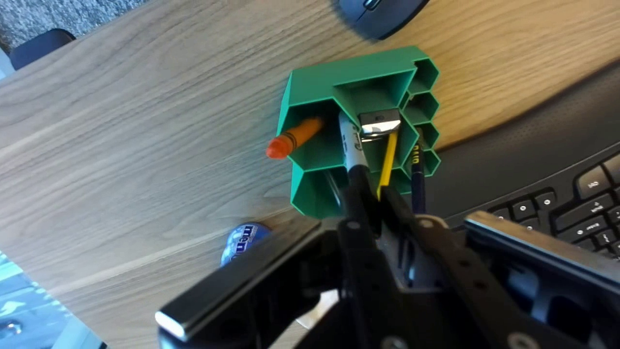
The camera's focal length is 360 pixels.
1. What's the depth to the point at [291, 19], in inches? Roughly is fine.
11 inches.
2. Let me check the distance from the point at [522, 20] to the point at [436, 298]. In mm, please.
278 millimetres.
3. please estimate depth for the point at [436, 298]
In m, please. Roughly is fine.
0.09 metres.
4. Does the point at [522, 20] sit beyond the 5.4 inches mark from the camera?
Yes.
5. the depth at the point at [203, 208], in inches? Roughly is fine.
15 inches.
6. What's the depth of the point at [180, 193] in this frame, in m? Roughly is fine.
0.37 metres.
